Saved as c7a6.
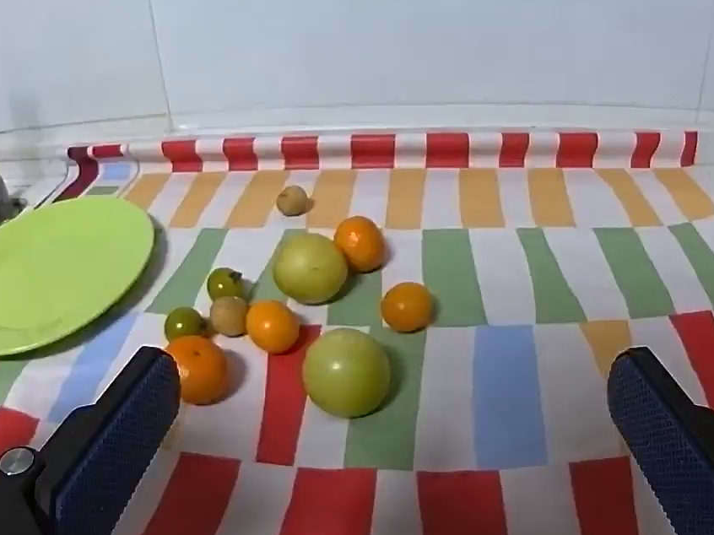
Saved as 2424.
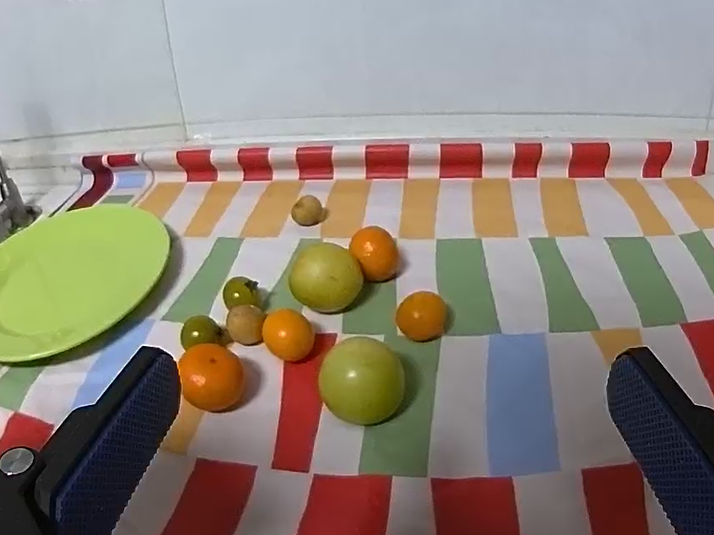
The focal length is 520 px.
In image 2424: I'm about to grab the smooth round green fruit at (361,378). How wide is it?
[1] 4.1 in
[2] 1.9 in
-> [2]
